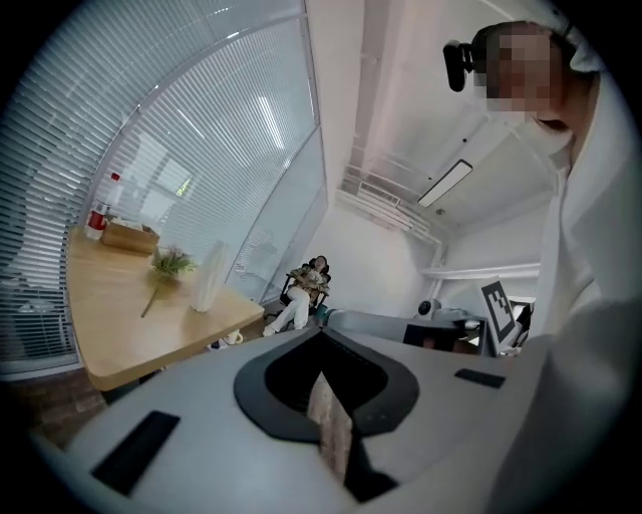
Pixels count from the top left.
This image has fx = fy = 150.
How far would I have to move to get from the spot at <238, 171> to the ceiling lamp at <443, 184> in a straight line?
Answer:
2.58m.
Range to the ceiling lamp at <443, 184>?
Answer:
1.75m.
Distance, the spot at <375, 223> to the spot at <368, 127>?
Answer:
2.25m.
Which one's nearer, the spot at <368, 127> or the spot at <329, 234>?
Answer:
The spot at <368, 127>.
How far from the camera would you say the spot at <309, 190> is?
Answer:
2.09m.
